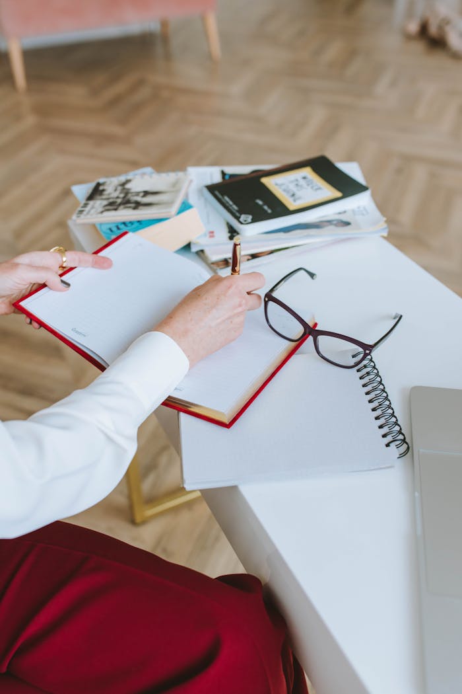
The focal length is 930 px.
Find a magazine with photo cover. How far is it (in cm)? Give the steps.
Pixel: (134, 197)
Opposite edges: (75, 211), (186, 186)
Size in the image = √((186 − 75)² + (211 − 186)²) = 114 px
Real size ≈ 14.4 cm
Distance from the camera = focal length × real size ÷ size in the image = 930 × 14.4 ÷ 114 = 117.5 cm
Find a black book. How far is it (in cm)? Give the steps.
Pixel: (284, 195)
Opposite edges: (211, 203), (365, 185)
Size in the image = √((365 − 211)² + (203 − 185)²) = 155 px
Real size ≈ 19.7 cm
Distance from the camera = focal length × real size ÷ size in the image = 930 × 19.7 ÷ 155 = 118.2 cm
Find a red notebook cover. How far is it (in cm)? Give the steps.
Pixel: (167, 402)
Opposite edges: (19, 300), (254, 398)
Size in the image = √((254 − 19)² + (398 − 300)²) = 255 px
Real size ≈ 26.2 cm
Distance from the camera = focal length × real size ÷ size in the image = 930 × 26.2 ÷ 255 = 95.6 cm
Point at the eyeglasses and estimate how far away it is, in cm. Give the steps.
Pixel: (303, 328)
Opposite edges: (266, 292), (365, 357)
Size in the image = √((365 − 266)² + (357 − 292)²) = 118 px
Real size ≈ 12.4 cm
Distance from the camera = focal length × real size ÷ size in the image = 930 × 12.4 ÷ 118 = 97.7 cm
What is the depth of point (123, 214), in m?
1.140
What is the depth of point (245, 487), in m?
0.848
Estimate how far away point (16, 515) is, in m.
0.814
